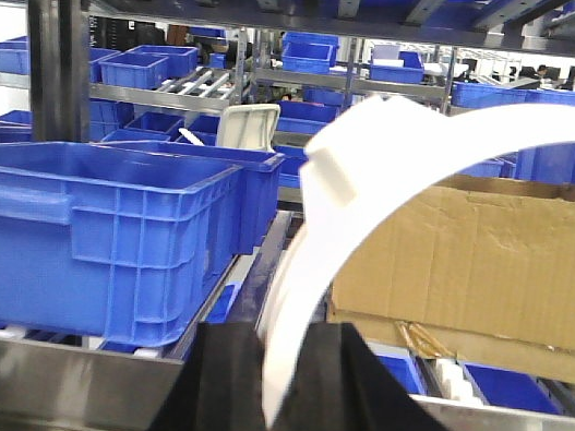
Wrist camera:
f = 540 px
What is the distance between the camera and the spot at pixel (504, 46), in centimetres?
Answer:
118.2 cm
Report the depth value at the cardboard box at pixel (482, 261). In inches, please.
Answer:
22.1 in
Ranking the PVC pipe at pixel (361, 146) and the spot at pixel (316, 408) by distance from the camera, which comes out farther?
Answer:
The PVC pipe at pixel (361, 146)
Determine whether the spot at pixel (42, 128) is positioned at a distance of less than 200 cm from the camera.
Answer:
Yes
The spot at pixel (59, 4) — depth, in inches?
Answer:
42.5 in
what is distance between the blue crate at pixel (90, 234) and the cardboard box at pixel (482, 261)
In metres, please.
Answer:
0.395 m
